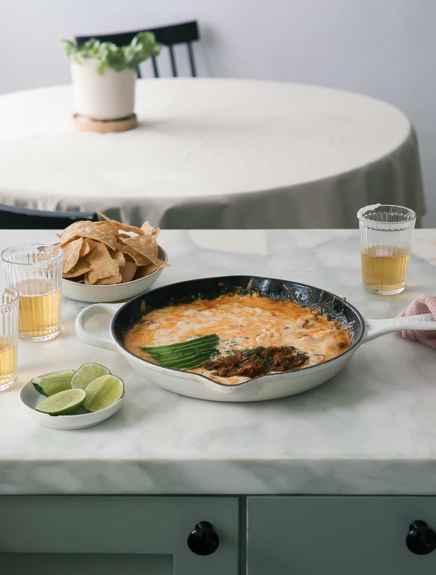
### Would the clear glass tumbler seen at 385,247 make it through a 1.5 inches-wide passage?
No

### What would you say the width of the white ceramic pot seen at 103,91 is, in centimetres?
14.7 centimetres

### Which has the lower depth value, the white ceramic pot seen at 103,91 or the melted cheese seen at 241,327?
The melted cheese

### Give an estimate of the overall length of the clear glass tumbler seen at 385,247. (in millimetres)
113 millimetres

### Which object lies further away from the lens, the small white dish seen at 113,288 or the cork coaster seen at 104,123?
The cork coaster

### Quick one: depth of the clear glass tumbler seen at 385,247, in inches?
52.3 inches

